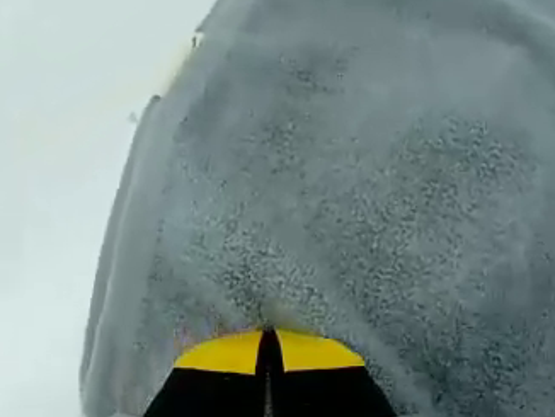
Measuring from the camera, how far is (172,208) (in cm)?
13.0

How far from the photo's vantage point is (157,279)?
12.4cm

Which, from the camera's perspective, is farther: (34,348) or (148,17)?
(148,17)

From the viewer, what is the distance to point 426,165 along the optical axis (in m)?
0.124

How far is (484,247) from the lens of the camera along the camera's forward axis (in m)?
0.115

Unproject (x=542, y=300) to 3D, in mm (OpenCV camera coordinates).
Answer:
(99, 38, 107)

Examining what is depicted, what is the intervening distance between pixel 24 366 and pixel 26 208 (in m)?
0.081

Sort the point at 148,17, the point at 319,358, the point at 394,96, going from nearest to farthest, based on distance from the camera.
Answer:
the point at 319,358 → the point at 394,96 → the point at 148,17

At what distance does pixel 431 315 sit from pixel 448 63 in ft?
0.338

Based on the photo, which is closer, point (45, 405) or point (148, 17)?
point (45, 405)

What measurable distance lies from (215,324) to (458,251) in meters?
0.088

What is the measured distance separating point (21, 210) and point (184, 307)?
108 millimetres

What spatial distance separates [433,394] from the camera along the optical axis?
105mm

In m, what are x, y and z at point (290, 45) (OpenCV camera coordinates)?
(0.005, -0.069, 0.143)

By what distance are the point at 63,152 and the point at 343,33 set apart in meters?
0.145

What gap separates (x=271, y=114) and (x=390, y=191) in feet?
0.175

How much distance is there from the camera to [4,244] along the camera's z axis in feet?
0.487

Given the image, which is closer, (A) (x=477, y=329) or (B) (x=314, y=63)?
(A) (x=477, y=329)

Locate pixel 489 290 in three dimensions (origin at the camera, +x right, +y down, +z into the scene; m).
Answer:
(0.075, 0.031, 0.111)

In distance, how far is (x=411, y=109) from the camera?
130 mm

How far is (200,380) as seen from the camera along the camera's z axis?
0.081 m

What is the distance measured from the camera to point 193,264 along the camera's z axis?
122 millimetres

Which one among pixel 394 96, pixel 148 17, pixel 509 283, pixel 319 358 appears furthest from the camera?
pixel 148 17
